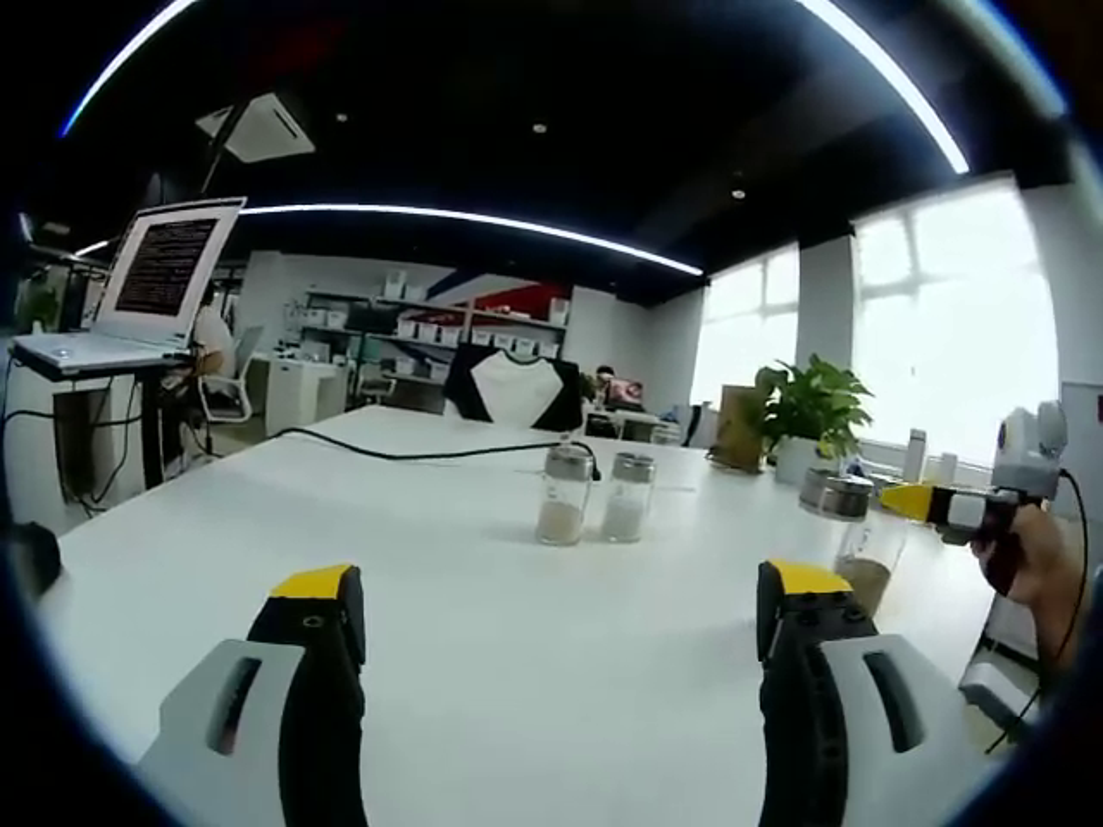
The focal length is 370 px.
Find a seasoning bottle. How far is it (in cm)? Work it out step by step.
Position in the image: (569, 466)
Edges: (543, 492), (587, 498)
Apparent size = sqrt((587 - 543)**2 + (498 - 492)**2) = 44 px
Physical size ~ 4.2 cm
Depth = focal length * physical size / apparent size = 370 * 4.2 / 44 = 35.3 cm
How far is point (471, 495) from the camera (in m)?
0.431
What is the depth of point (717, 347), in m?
3.950
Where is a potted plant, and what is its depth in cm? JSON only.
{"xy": [814, 405], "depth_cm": 79.4}
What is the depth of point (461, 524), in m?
0.337
